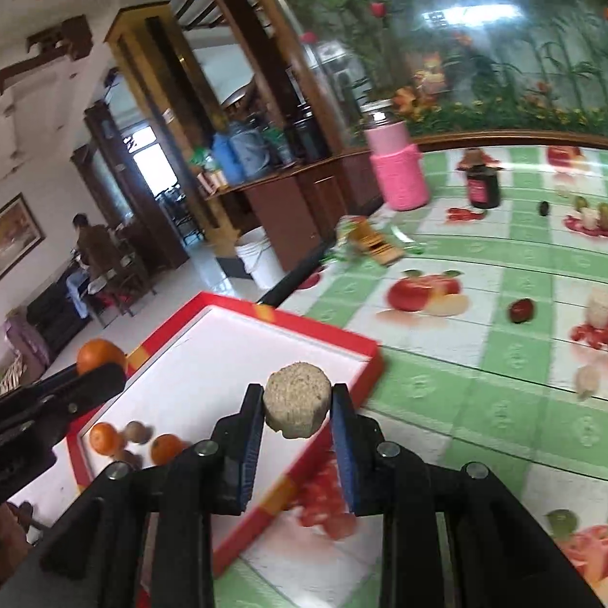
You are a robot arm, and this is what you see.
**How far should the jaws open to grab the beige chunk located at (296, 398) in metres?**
0.025 metres

